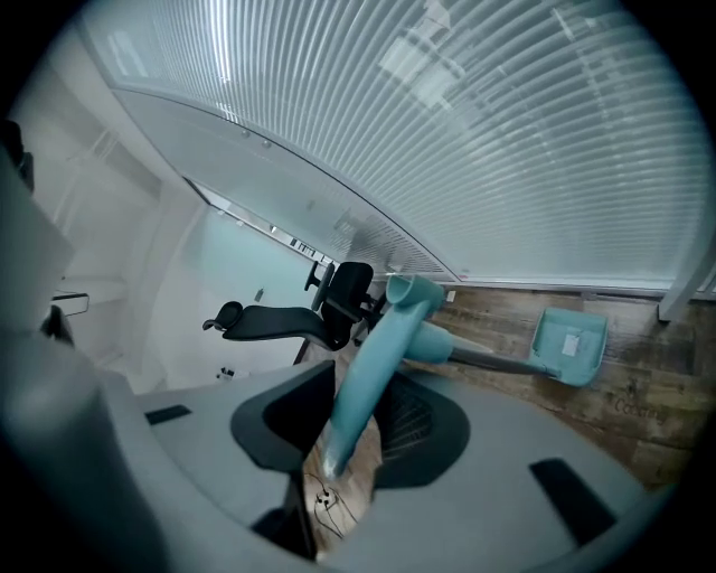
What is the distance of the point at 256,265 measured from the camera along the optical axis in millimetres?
2155

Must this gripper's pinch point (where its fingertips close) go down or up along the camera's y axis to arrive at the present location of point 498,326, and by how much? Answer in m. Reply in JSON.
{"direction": "down", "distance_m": 0.141}

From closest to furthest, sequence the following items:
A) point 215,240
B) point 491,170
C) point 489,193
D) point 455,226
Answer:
point 491,170, point 489,193, point 455,226, point 215,240

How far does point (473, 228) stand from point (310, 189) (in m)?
0.686

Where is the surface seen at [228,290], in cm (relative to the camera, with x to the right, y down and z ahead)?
(-177.5, 13.6, 200.7)

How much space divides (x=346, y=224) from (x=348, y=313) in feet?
1.556

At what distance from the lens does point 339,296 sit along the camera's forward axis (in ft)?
2.671

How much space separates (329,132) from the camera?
38.4 centimetres

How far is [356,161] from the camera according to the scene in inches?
18.13

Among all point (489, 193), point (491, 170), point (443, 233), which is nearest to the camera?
point (491, 170)

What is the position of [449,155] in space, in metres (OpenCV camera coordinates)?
(0.215, -0.293, 0.311)

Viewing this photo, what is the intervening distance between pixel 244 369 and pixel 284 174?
2652mm

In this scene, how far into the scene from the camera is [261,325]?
2.823ft

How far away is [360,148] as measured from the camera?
405 mm

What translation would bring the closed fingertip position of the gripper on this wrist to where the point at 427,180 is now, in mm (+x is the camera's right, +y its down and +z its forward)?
(206, -334, 308)

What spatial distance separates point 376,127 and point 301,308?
3.731 ft

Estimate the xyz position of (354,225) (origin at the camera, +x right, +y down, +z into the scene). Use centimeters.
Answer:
(-1.6, -28.7, 85.4)

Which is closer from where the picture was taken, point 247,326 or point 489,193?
point 489,193

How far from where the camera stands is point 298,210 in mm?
960

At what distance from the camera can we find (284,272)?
2300mm

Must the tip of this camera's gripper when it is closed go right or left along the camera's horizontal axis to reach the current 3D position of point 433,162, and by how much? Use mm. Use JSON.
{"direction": "right", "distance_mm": 199}

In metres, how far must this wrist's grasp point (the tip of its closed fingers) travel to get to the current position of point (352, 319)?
0.775

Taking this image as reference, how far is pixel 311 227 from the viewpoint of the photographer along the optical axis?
1.132 m

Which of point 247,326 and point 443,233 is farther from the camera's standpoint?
point 247,326

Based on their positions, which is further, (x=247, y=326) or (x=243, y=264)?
(x=243, y=264)

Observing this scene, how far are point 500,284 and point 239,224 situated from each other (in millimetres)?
2836

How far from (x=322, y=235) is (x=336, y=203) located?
48.2 centimetres
